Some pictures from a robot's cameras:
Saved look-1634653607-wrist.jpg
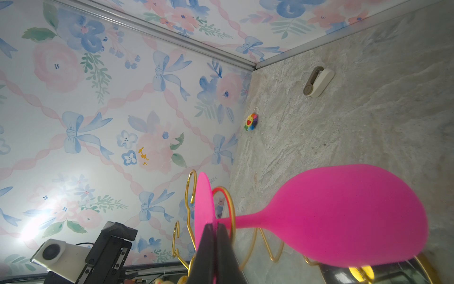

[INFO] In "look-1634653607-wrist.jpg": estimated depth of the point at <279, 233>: 12.4 centimetres.
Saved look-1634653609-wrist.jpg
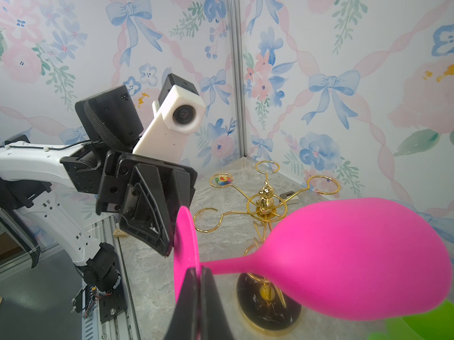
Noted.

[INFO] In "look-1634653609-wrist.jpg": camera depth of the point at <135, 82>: 63.2 centimetres.
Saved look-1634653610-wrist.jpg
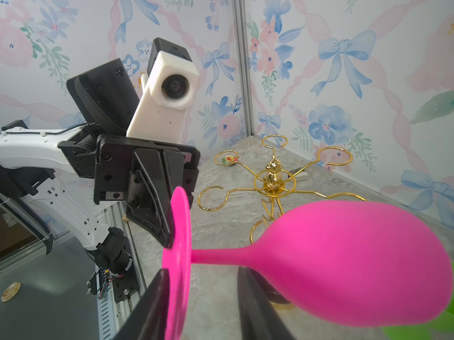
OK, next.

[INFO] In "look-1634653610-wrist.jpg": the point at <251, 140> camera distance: 98.6 centimetres.
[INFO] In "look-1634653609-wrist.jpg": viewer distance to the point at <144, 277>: 55.4 centimetres.
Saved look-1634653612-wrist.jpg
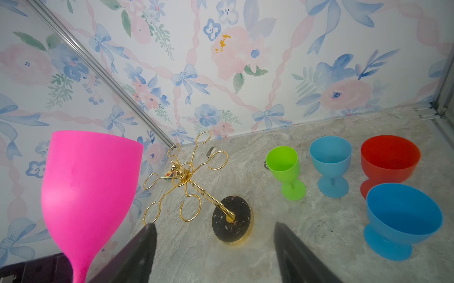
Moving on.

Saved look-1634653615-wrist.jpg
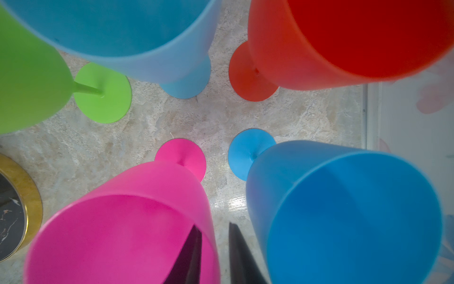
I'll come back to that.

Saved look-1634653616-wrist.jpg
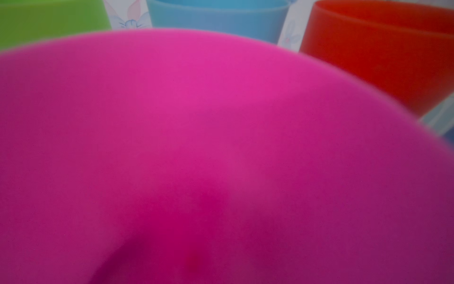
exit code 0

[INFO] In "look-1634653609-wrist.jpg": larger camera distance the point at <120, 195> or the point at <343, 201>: The point at <120, 195>.
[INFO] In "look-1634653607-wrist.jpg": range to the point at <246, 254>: 57.1 centimetres.
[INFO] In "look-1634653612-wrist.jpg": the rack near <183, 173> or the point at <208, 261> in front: The rack near <183, 173>.
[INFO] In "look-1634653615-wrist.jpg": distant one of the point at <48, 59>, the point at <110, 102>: The point at <110, 102>.
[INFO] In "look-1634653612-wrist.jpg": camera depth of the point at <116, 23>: 62.0 centimetres.
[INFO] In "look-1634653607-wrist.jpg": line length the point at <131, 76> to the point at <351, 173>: 69.3 centimetres.
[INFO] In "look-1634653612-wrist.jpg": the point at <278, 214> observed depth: 50.7 centimetres.
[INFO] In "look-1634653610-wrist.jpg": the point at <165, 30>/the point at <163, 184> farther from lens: The point at <165, 30>.
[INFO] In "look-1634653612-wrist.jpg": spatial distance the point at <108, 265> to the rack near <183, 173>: 32.7 centimetres.
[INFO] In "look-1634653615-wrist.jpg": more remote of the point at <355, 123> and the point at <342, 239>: The point at <355, 123>.
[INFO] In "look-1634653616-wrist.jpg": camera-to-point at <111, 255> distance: 7.0 centimetres.
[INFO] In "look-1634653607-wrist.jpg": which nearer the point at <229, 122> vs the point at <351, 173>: The point at <351, 173>.
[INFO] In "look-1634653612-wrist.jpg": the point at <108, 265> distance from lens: 6.4 centimetres.
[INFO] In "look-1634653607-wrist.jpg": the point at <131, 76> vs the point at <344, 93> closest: The point at <344, 93>.
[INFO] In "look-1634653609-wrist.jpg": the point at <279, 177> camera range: 88.4 centimetres.
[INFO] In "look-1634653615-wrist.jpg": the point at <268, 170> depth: 9.4 centimetres.
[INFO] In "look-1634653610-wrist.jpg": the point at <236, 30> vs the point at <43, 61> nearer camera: The point at <43, 61>.
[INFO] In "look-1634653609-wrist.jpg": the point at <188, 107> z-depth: 16.7 centimetres.
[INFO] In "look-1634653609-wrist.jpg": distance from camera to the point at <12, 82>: 45.3 centimetres.
